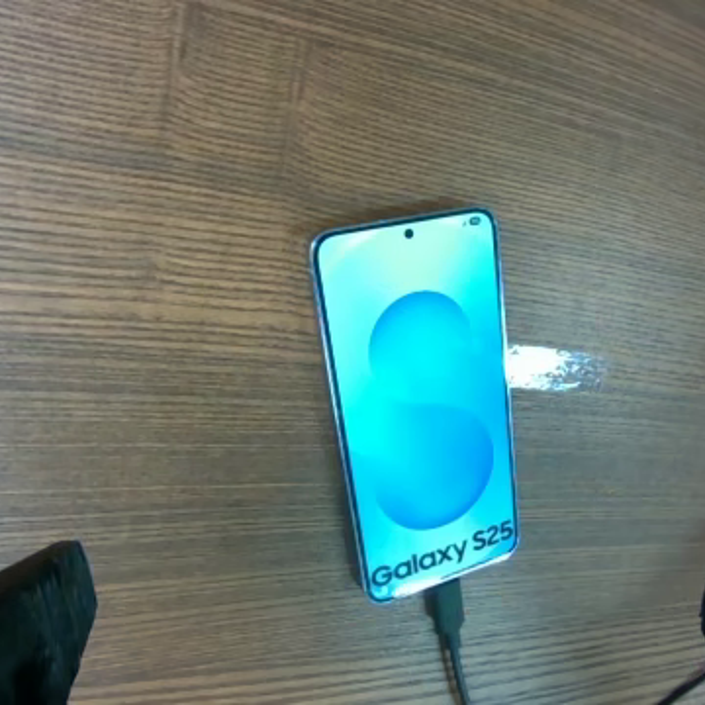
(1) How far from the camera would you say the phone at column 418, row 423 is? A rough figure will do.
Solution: 24 centimeters
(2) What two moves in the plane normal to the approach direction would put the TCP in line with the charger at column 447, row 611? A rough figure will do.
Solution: right 2 centimeters, then down 14 centimeters
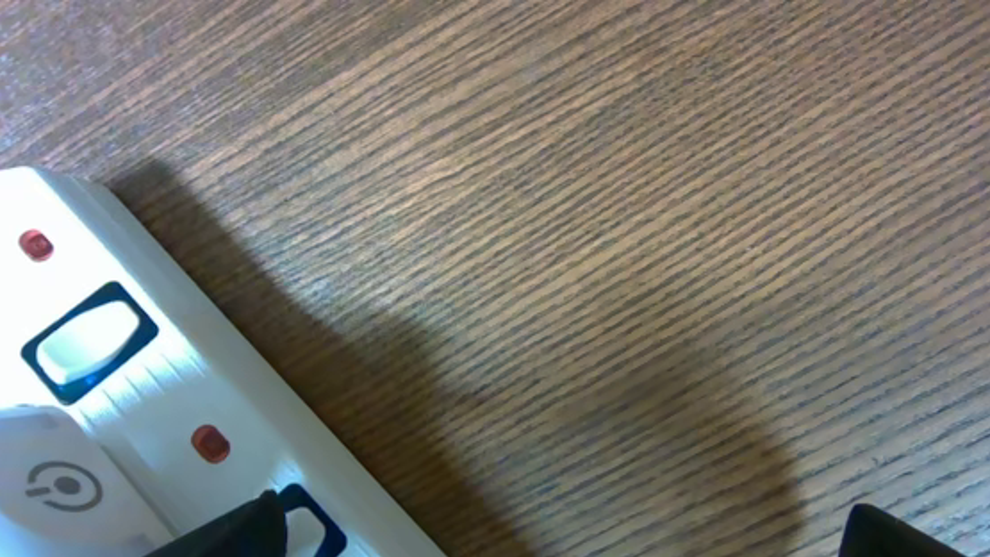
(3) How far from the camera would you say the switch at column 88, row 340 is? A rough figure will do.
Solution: 11 centimeters
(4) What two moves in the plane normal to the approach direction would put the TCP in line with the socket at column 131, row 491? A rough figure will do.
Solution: left 7 centimeters, then up 0 centimeters
